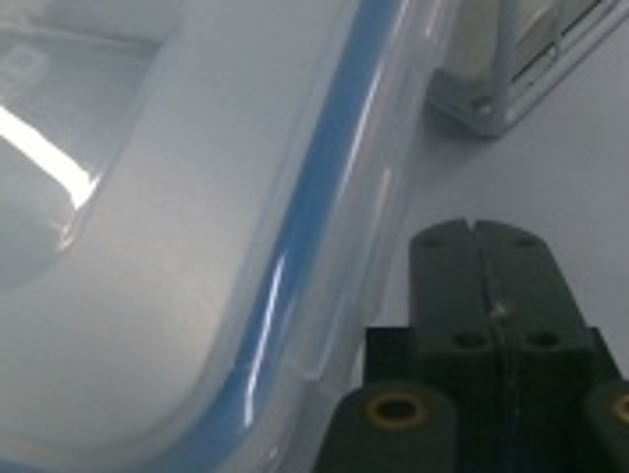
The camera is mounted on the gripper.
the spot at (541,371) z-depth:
0.08m
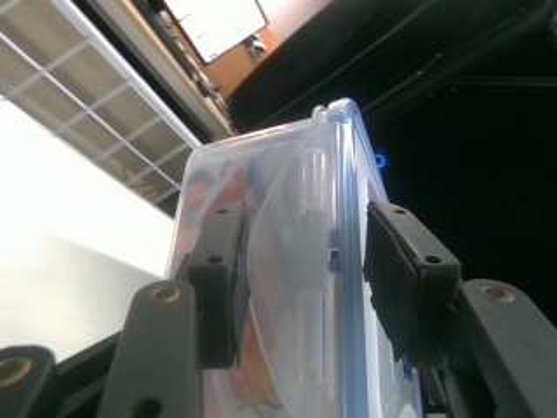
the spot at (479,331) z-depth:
0.07m
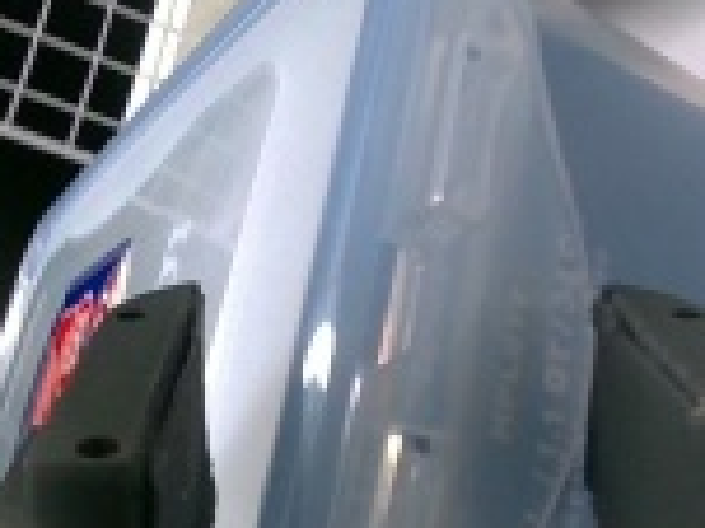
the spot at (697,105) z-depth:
0.14m
